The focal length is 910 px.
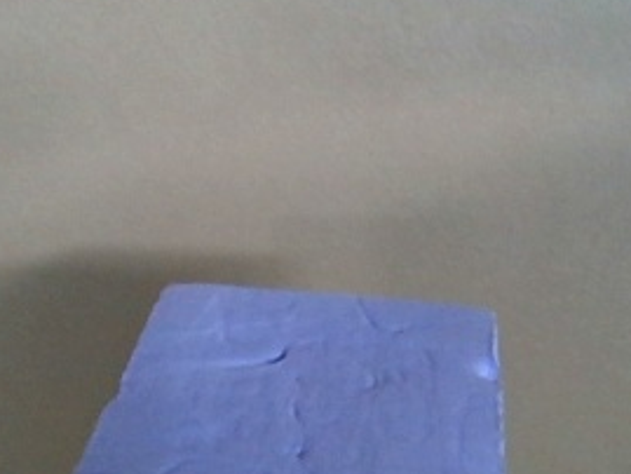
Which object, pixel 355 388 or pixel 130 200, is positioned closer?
pixel 355 388

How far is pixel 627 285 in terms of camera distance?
10.40 inches

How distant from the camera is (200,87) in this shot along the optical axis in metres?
0.229

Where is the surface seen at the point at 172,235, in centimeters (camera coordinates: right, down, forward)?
(-3.7, 0.0, 23.7)

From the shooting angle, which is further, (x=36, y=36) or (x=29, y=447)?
(x=29, y=447)

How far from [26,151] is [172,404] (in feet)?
0.356

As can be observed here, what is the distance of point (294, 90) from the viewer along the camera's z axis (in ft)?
0.764

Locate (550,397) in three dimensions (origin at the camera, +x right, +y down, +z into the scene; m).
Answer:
(0.070, 0.048, 0.269)

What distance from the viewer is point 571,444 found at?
0.275 metres

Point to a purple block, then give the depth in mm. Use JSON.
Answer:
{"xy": [289, 463], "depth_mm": 130}

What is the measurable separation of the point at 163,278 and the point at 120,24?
6.5 centimetres

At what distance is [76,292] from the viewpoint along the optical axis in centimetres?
23.6

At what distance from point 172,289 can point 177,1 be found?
8.7 cm

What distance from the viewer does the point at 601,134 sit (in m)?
0.251

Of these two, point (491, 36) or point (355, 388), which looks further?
point (491, 36)

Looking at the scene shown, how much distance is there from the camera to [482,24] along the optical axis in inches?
9.32

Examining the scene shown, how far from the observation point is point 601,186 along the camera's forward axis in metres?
0.255

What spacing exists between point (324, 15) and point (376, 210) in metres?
0.053
